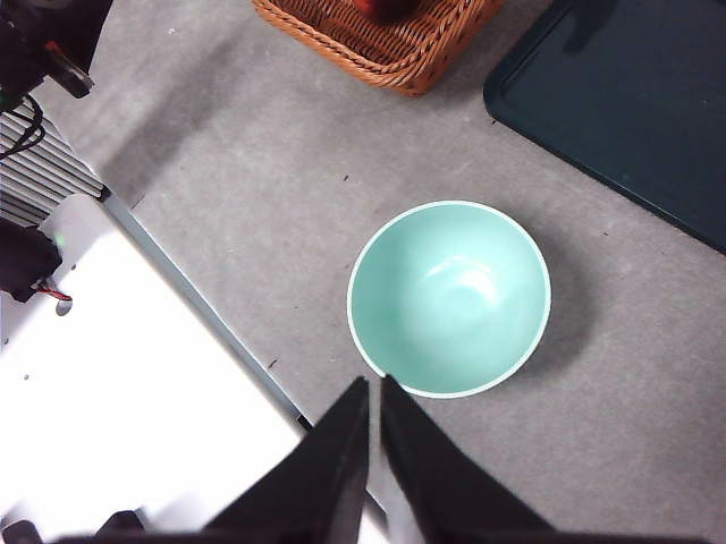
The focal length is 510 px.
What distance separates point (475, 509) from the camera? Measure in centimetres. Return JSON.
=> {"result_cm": 7.0}
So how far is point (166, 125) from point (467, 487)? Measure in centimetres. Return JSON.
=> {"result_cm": 51.5}
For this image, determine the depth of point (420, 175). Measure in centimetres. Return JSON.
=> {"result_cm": 39.5}
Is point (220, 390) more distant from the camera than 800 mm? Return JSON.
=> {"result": false}
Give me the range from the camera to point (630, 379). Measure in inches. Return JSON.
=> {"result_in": 11.9}
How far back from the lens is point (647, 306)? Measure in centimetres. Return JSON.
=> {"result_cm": 31.2}
